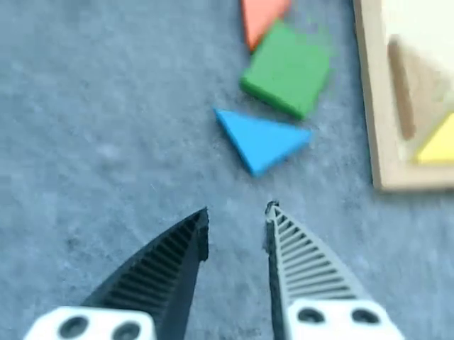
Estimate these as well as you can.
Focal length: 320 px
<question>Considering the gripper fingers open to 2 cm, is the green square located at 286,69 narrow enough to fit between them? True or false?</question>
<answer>False</answer>
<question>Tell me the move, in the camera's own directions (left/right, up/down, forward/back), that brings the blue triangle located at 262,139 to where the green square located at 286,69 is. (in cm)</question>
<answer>right 1.1, up 3.2, forward 0.2</answer>
